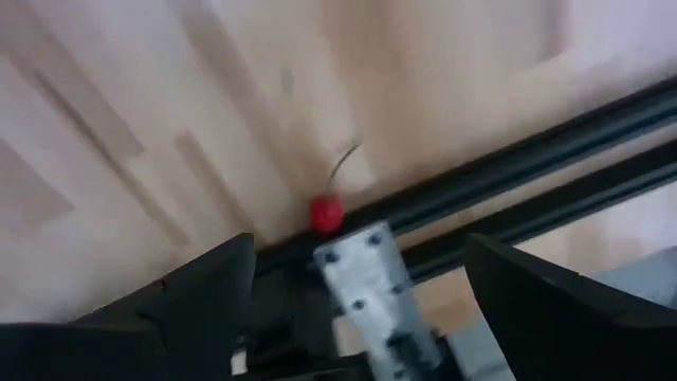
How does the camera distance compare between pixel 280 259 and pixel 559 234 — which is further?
pixel 559 234

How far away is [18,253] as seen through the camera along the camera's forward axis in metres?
0.22

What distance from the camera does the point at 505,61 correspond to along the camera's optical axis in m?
0.20

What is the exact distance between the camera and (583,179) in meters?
0.25

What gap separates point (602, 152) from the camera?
9.70 inches

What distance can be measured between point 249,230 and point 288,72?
108 mm

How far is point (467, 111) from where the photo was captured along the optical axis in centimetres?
21.5

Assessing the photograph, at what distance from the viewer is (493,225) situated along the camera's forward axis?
0.26 meters

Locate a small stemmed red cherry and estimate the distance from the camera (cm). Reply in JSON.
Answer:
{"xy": [325, 213], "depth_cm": 21.9}

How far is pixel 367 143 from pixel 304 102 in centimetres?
4.7

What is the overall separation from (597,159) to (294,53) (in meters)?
0.23

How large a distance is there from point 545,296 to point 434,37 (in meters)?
0.16

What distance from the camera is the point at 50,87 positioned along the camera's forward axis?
0.560 ft

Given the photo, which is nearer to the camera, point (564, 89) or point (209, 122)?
point (209, 122)

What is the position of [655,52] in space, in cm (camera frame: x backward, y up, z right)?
(-21.4, 8.5, 19.9)

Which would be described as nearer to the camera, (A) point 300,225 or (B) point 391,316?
(A) point 300,225

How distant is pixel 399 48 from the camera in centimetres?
18.8

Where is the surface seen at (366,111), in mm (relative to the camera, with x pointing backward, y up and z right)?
(-204, 45, 18)
